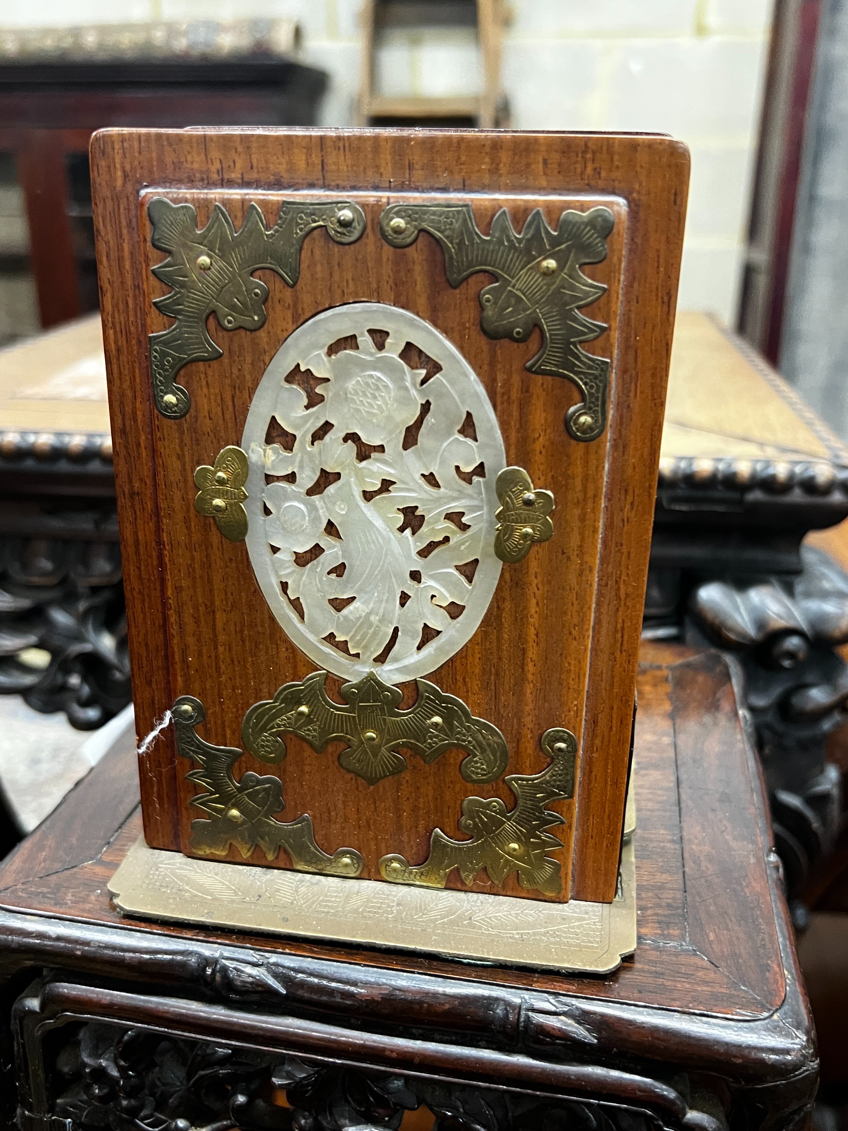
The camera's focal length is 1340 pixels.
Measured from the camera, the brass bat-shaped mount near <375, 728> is 27.1 cm away.
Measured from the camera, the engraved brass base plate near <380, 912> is 27.2 cm away.
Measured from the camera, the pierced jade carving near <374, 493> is 25.6 cm away.
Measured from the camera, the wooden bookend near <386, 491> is 25.6 cm away.
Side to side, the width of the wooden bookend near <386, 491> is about 10.1 cm.
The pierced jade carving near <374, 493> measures 4.7 cm across.
